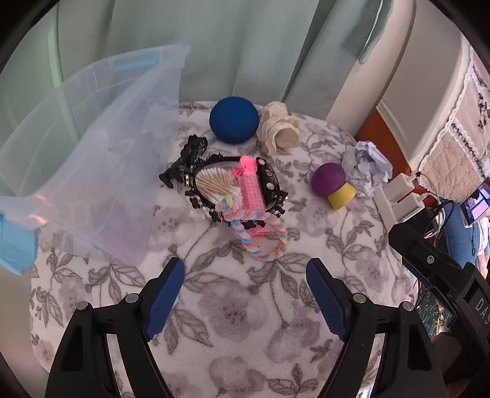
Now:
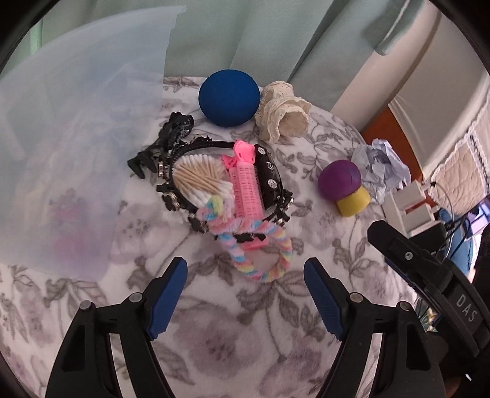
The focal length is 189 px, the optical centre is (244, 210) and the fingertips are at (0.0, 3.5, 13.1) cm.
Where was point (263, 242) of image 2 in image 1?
[264, 228]
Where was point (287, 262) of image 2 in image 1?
[284, 244]
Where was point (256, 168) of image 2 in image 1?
[258, 176]
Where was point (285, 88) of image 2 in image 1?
[279, 107]
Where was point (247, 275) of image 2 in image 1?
[254, 255]
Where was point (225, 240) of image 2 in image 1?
[236, 226]
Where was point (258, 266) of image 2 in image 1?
[262, 248]
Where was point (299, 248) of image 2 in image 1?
[296, 235]
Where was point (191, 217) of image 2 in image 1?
[211, 211]
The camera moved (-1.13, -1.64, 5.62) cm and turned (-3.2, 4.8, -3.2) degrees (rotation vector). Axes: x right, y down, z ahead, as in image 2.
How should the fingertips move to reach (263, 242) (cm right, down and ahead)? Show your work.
In image 1: (264, 228)
Lens distortion: small
Corrected for the turn = (264, 228) rotated by (3.2, -4.8, 3.2) degrees = (247, 218)
Parallax in y = 218 − 242 = -24 px
Pixels from centre = 218 − 210 = 8 px
Depth = (focal length × move down − pixels from centre × move ahead) / parallax = (189 × (-1.64) − 8 × 5.62) / (-24) = (-309.96 − 44.96) / (-24) = -354.92 / (-24) = 14.8 cm
Right of the camera = (x − centre x) × depth / focal length = (263 − 244) × 14.8 / 189 = 1.5 cm
Down from the camera = (y − centre y) × depth / focal length = (242 − 210) × 14.8 / 189 = 2.5 cm
Offset = (right, down, depth) − fingertips = (1.5, 2.5, 14.8) − (0.0, 3.5, 13.1) = (1.5, -1.0, 1.7) cm
Between the fingers? no
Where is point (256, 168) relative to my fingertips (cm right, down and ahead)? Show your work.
In image 1: (258, 176)
Lens distortion: small
Corrected for the turn = (258, 176) rotated by (3.2, -4.8, 3.2) degrees = (244, 166)
Parallax in x = 244 − 256 = -12 px
Pixels from centre = 244 − 244 = 0 px
Depth = (focal length × move right − pixels from centre × move ahead) / parallax = (189 × (-1.13) − 0 × 5.62) / (-12) = (-213.57 − 0) / (-12) = -213.57 / (-12) = 17.8 cm
Right of the camera = (x − centre x) × depth / focal length = (256 − 244) × 17.8 / 189 = 1.1 cm
Down from the camera = (y − centre y) × depth / focal length = (168 − 210) × 17.8 / 189 = -4.0 cm
Offset = (right, down, depth) − fingertips = (1.1, -4.0, 17.8) − (0.0, 3.5, 13.1) = (1.1, -7.5, 4.7) cm
Between the fingers? no
